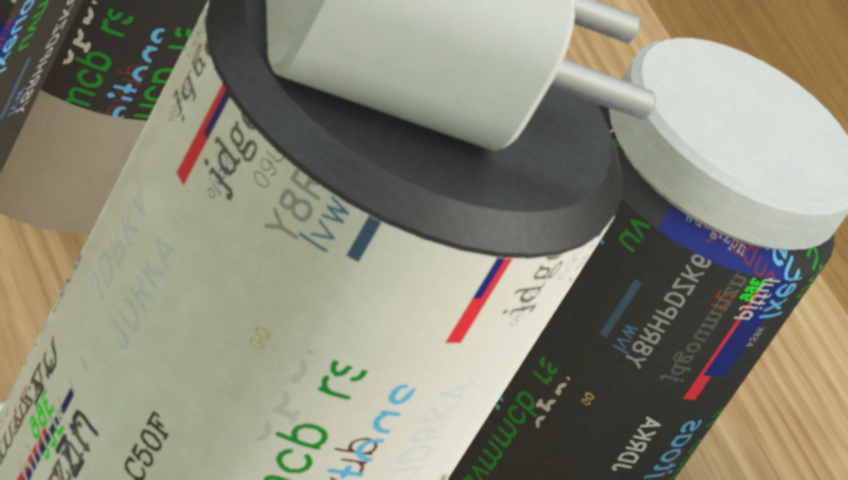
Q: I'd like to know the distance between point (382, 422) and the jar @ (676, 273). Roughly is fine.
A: I get 269 millimeters.
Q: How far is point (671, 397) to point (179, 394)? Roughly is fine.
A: Close to 298 millimeters.
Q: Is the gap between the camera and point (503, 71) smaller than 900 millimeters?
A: Yes.
